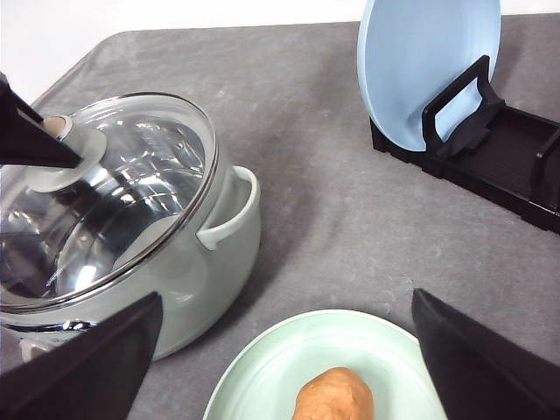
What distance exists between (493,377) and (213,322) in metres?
0.306

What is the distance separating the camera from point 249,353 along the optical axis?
13.19 inches

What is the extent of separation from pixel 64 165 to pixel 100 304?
0.109 metres

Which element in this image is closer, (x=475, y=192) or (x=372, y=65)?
(x=372, y=65)

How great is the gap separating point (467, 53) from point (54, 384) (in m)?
0.483

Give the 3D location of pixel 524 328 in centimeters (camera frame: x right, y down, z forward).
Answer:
(18.8, 9.5, 31.6)

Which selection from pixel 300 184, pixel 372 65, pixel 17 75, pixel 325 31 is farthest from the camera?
pixel 17 75

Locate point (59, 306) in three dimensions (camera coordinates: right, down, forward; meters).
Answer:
(-0.160, 0.069, 0.279)

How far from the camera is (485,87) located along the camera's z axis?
1.434ft

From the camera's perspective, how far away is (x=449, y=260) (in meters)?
0.368

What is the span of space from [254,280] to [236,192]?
11.0 centimetres

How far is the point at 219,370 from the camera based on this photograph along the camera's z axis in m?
0.359

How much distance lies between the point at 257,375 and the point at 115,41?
33.47 inches

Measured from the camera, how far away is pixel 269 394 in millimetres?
328

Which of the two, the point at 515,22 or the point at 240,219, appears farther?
the point at 515,22

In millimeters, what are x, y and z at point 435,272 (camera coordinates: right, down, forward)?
(135, 58, 364)

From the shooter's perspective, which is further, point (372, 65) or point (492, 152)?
point (492, 152)

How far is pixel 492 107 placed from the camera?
17.45 inches

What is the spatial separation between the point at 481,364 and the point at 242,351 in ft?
0.889

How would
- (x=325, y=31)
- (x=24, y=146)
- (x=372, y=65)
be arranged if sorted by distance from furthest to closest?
1. (x=325, y=31)
2. (x=372, y=65)
3. (x=24, y=146)

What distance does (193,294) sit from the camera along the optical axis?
32.4 cm

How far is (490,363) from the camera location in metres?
0.085

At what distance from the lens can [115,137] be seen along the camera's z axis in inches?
16.66
